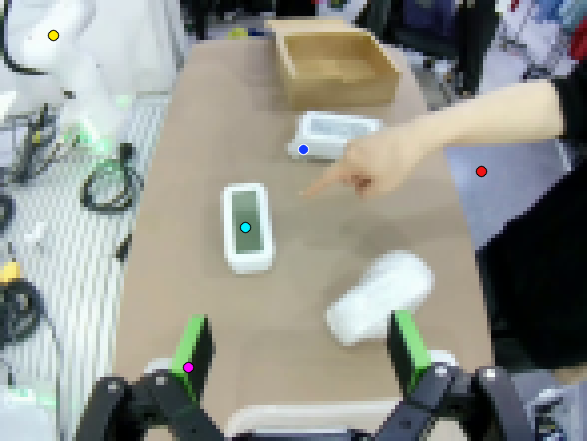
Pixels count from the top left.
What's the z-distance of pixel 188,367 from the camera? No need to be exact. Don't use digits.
ten centimetres
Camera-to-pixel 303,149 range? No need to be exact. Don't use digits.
fifty-nine centimetres
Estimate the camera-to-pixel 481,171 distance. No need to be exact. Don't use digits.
one hundred eighty-four centimetres
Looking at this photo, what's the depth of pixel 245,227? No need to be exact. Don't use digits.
fifty centimetres
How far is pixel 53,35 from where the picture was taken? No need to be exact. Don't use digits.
forty-eight centimetres
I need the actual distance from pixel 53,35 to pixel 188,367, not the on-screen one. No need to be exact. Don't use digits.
seventy-four centimetres
